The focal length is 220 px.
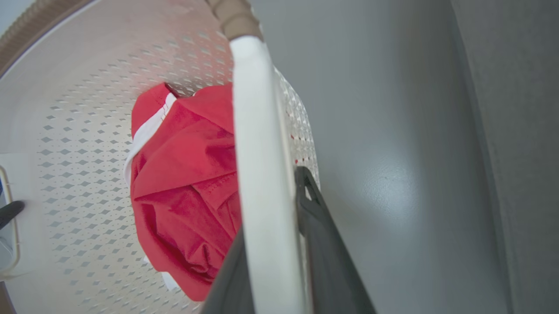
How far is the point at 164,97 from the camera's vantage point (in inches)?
7.46

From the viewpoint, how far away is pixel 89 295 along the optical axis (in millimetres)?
195

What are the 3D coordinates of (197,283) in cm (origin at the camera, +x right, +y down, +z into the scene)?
(-6.4, 9.9, 16.5)

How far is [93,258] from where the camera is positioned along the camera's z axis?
0.692 feet

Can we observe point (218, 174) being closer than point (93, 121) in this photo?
Yes

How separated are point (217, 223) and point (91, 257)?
0.540 feet

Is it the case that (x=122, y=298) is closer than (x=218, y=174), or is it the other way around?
(x=218, y=174)

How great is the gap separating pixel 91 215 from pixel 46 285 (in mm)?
69

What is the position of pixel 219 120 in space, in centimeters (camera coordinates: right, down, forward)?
(-4.4, -2.6, 15.6)

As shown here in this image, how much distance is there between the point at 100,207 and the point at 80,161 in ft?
0.176

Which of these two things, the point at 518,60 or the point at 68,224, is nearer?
the point at 518,60

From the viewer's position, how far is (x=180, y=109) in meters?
0.170

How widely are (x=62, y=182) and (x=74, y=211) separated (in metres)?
0.031

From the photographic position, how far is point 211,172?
0.149m

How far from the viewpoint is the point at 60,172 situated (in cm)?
20.6

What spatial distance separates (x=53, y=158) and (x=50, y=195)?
0.036 m

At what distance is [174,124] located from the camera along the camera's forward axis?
0.172m

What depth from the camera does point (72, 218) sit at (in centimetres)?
20.8

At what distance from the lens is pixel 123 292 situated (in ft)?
0.682

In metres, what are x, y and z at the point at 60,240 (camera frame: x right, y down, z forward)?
(-0.213, 0.082, 0.197)

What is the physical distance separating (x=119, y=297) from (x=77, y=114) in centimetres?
18.6
